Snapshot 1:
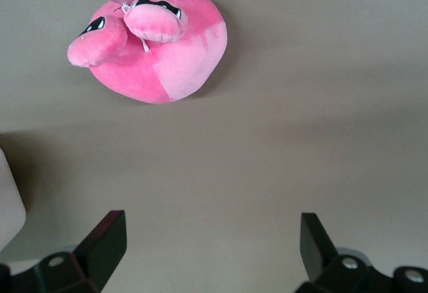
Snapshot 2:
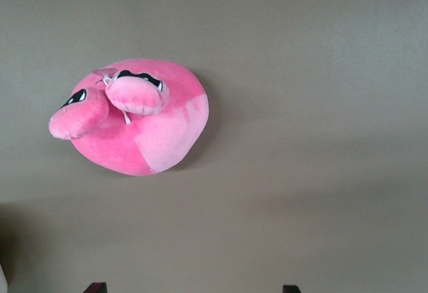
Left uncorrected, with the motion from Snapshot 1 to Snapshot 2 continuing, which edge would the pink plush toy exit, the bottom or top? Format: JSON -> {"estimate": "bottom"}
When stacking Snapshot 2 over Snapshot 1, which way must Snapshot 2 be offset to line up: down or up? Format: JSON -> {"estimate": "up"}
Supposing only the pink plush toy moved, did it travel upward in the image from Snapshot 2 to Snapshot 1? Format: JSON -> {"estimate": "yes"}
